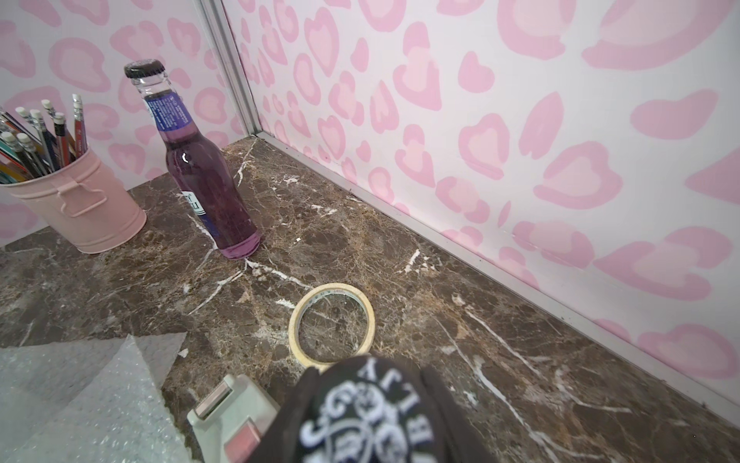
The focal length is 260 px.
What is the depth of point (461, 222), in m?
0.353
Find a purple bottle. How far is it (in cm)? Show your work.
Position in the image: (208, 180)
Edge pixels: (169, 171), (214, 144)
Size in the image = √((214 - 169)² + (171 - 144)²) = 52 px
True size ≈ 5.1 cm
Distance = focal length · true size / size in the image = 260 · 5.1 / 52 = 25.5 cm
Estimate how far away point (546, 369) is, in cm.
24.4
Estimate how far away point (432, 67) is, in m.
0.276
